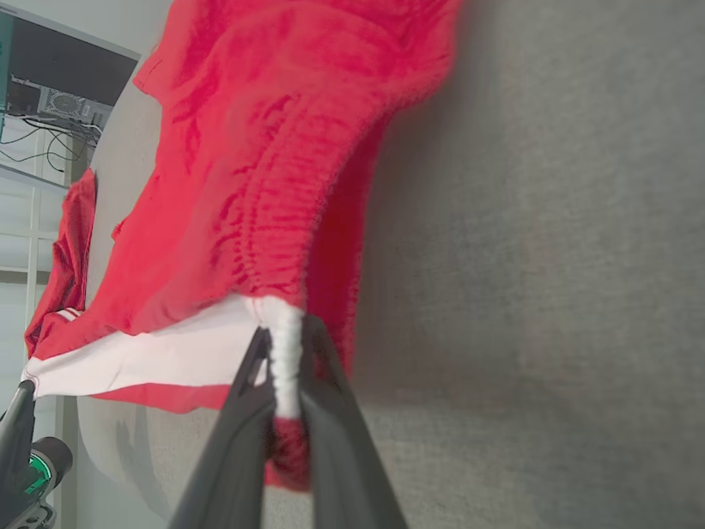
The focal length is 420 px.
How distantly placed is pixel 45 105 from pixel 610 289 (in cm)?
136.0

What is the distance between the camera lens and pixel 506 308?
0.121m

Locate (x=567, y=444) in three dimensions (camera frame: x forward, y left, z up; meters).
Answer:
(0.109, -0.050, -0.043)

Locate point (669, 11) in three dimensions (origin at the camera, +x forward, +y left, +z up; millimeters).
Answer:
(102, -70, 56)

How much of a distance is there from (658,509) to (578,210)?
67 millimetres

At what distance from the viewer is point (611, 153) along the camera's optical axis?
108 mm

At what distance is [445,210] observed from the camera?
135mm

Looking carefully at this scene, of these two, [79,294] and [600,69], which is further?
[79,294]

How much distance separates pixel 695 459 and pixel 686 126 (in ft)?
0.224

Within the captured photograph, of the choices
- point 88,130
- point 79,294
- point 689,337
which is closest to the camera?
point 689,337

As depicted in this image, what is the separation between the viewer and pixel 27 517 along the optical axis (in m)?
0.283

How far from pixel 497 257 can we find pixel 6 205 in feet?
6.894

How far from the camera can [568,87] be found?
11.5 centimetres

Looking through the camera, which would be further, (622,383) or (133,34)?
(133,34)

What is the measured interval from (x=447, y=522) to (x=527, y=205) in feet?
0.305

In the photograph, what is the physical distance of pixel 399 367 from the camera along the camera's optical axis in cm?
14.3

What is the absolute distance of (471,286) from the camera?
0.421 feet

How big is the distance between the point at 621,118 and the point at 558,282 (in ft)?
0.134

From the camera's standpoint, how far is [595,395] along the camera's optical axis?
4.19 inches

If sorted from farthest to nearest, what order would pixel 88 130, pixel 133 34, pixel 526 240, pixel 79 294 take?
pixel 88 130
pixel 133 34
pixel 79 294
pixel 526 240

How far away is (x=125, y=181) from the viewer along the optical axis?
0.395 m

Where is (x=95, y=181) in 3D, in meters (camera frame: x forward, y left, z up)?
(0.497, 0.327, 0.106)

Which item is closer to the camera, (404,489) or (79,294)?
(404,489)
